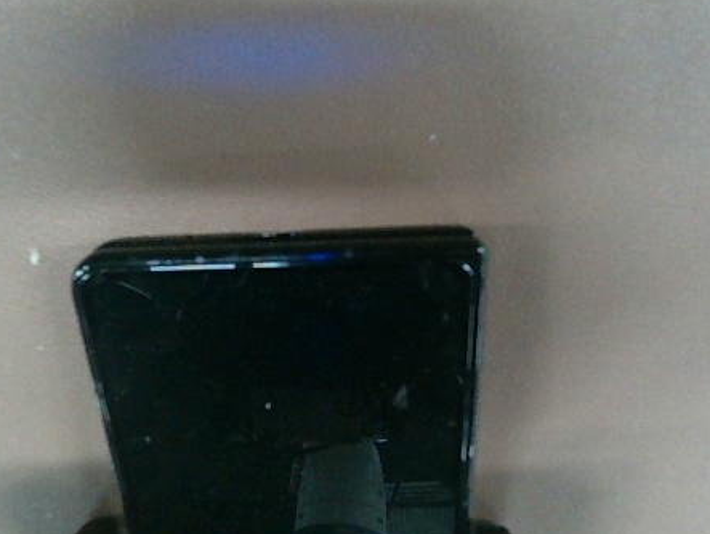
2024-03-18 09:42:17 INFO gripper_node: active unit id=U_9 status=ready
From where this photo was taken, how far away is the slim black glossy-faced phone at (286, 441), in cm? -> 11.7 centimetres
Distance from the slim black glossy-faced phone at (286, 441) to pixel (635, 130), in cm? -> 8.4 centimetres
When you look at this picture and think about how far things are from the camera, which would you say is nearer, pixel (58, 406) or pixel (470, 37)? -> pixel (470, 37)
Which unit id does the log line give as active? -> The log line gives the active unit id as U_9.
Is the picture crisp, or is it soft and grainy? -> Soft and grainy
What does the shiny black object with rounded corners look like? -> It looks like a phone with a glossy black face.
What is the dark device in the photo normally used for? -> Making calls and sending messages
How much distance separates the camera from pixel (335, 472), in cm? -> 11.9 centimetres
